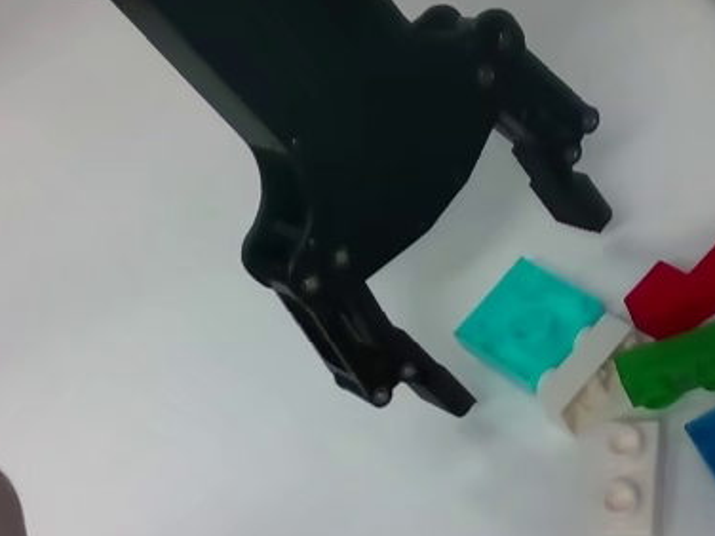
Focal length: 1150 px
<question>how far past point [356, 111] is point [8, 21], depth-wise</question>
<answer>My estimate is 32.1 centimeters.</answer>
<question>how far past the teal block @ [529, 318] is point [12, 327], depth-wise</question>
<answer>My estimate is 11.5 centimeters.</answer>
<question>how far past point [345, 44] is point [495, 407], depth-wise</question>
<answer>My estimate is 8.8 centimeters.</answer>
<question>how about point [318, 398], is it farther than 51 centimeters from the camera</question>
<answer>no</answer>
<question>Along the viewing direction, how far away is point [272, 476]?</question>
<answer>35.4 centimeters, roughly.</answer>
